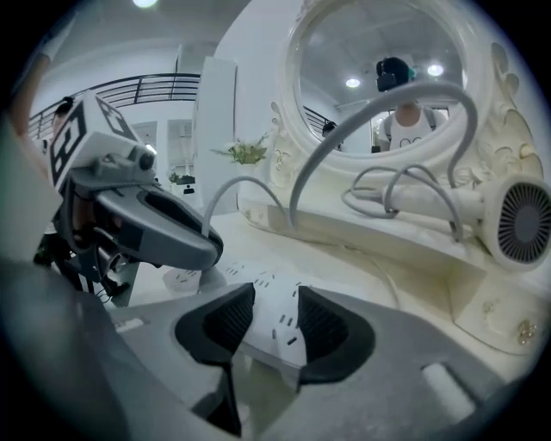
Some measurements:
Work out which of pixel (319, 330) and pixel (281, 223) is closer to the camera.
Pixel (319, 330) is closer.
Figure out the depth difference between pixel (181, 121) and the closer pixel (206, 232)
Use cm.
194.7 cm behind.
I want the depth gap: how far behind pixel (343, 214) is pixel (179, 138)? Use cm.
Roughly 216.3 cm.
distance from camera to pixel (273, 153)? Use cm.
I'd estimate 43.6 cm.
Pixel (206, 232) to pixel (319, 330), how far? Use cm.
Roughly 11.8 cm in a straight line.
